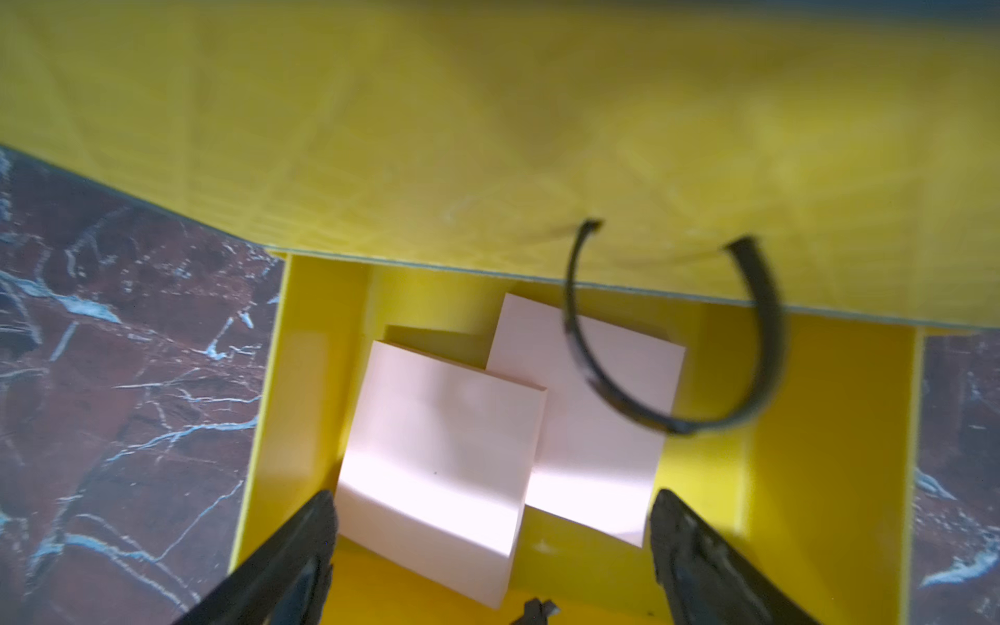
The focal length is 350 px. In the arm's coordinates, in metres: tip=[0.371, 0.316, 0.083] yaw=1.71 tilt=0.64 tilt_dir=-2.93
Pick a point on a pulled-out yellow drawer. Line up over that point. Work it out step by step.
Pulled-out yellow drawer: pixel (800, 483)
Where the gripper would land: (499, 467)
Offset right in the image ≈ 0.108 m
Offset up in the image ≈ -0.001 m
Image right, in the arm's axes = (cos(yaw), sin(yaw)) = (cos(1.71), sin(1.71)) = (-0.139, 0.990)
Image up, in the arm's axes = (-sin(yaw), cos(yaw)) = (-0.990, -0.139)
Move = offset right × image right + offset up × image up = 0.108 × (-0.139, 0.990) + (-0.001) × (-0.990, -0.139) = (-0.014, 0.107) m
New position = tip + move = (0.371, 0.316) + (-0.014, 0.107) = (0.357, 0.423) m
Length of the move = √((-0.014)² + 0.107²) = 0.108 m
Lined up to begin with (within 0.02 m)? 0.108 ≥ 0.02, so no
